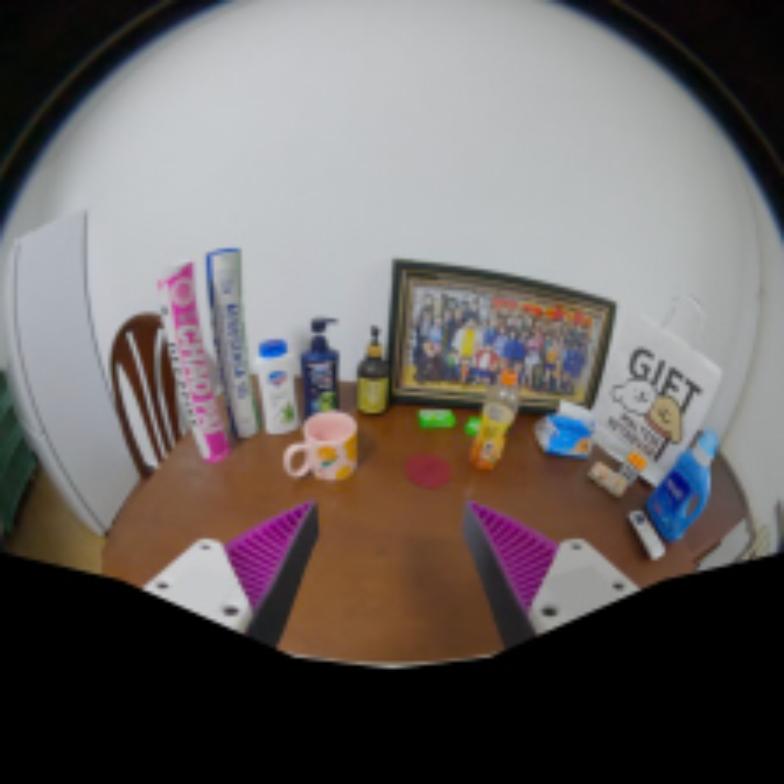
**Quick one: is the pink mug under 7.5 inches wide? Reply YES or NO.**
YES

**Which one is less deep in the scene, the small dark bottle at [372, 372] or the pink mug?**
The pink mug

